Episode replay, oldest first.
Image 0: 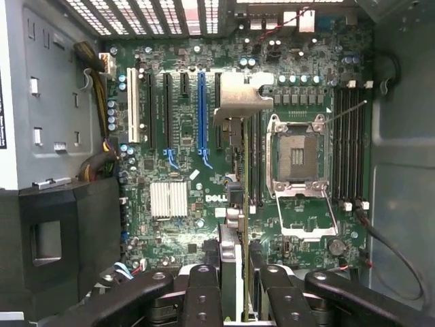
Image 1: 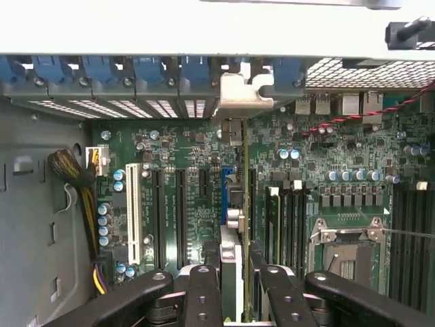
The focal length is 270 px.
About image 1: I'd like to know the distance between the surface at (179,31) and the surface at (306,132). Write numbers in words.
One hundred sixty-five millimetres.
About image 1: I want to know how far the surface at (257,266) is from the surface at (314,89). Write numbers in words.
One hundred forty-six millimetres.
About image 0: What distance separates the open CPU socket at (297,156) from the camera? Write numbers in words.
Three hundred twenty-six millimetres.
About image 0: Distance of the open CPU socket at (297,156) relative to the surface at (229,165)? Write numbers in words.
Eighty-three millimetres.
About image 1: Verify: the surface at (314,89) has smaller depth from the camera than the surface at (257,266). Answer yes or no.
No.
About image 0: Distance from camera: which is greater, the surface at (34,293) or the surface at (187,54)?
The surface at (187,54).
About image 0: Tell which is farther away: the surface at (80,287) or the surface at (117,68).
The surface at (117,68).
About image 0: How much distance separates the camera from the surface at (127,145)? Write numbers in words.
Three hundred twenty-four millimetres.
